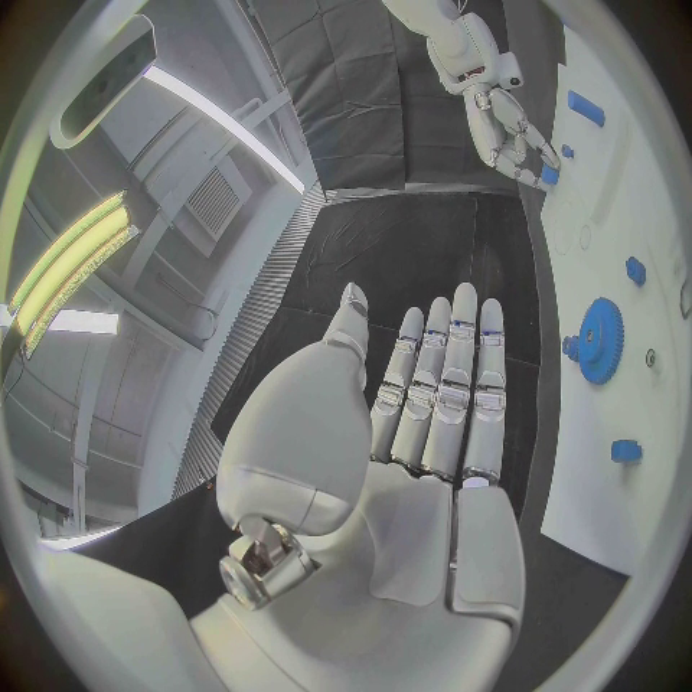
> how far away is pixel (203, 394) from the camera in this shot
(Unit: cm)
Roughly 146.2 cm
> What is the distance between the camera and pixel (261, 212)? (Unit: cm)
Roughly 204.8 cm
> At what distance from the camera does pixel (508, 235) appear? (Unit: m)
Roughly 0.717 m
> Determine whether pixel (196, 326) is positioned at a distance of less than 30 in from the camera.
No
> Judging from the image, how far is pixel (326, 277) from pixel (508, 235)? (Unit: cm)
Roughly 101.3 cm
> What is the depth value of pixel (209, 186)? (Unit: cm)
Roughly 154.0 cm
